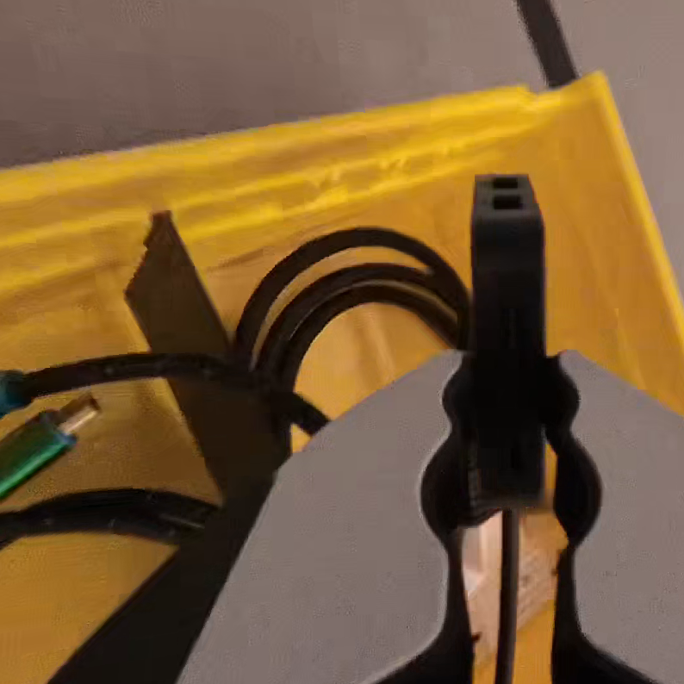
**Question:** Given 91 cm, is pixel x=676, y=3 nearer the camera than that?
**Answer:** Yes.

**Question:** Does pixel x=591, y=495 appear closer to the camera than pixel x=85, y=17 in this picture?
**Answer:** Yes.

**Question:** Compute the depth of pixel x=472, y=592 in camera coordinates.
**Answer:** Approx. 25.7 cm.

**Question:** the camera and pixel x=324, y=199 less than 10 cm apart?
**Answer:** No.

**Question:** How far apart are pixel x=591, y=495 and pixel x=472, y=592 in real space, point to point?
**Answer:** Approx. 18.8 cm.

